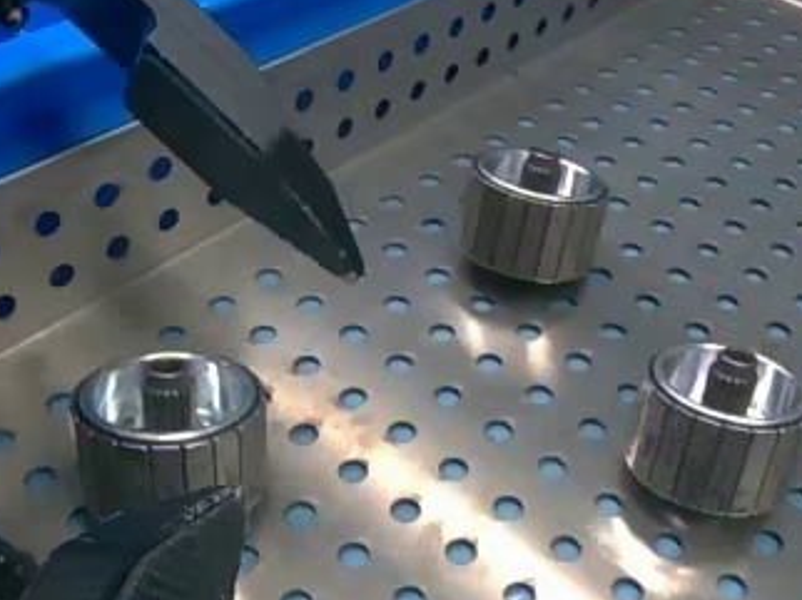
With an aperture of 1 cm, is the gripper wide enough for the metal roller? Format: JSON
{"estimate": false}

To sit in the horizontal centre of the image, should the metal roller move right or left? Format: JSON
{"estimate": "left"}

